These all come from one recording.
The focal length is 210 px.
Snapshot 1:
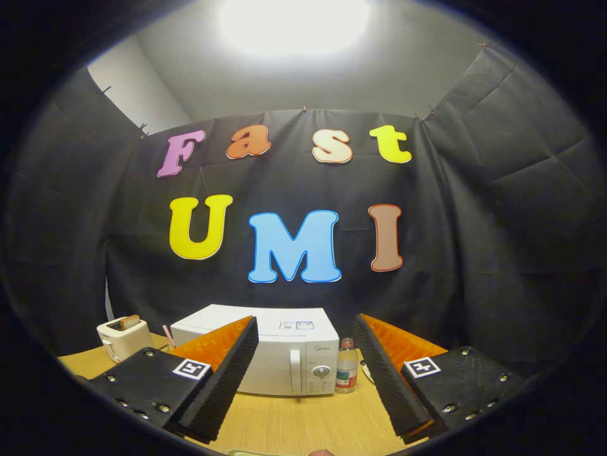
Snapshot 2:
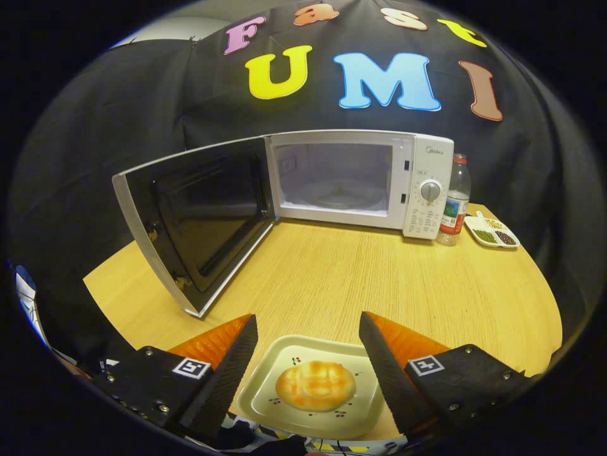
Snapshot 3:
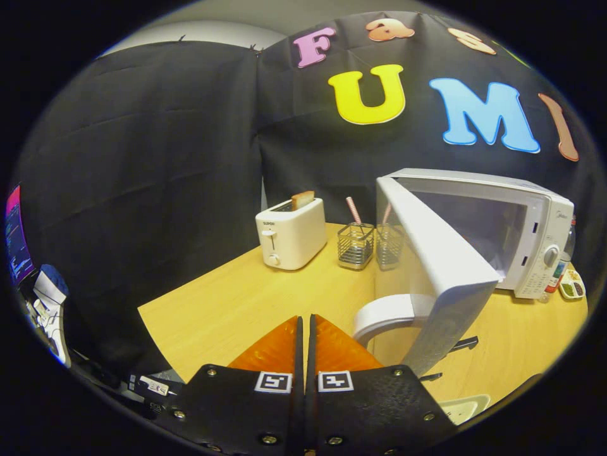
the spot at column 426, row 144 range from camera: 52.9 cm
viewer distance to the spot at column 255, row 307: 38.4 cm
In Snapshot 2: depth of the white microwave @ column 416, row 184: 32.8 cm
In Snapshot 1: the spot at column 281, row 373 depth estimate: 34.9 cm
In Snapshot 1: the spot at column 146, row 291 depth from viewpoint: 70.6 cm
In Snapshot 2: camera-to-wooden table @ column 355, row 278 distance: 31.6 cm
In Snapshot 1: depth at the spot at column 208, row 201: 82.5 cm
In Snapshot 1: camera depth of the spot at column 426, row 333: 64.0 cm
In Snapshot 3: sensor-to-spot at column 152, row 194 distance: 61.1 cm
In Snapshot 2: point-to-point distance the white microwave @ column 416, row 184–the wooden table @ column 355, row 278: 22.1 cm
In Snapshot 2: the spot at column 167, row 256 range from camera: 19.7 cm
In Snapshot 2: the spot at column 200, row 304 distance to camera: 24.7 cm
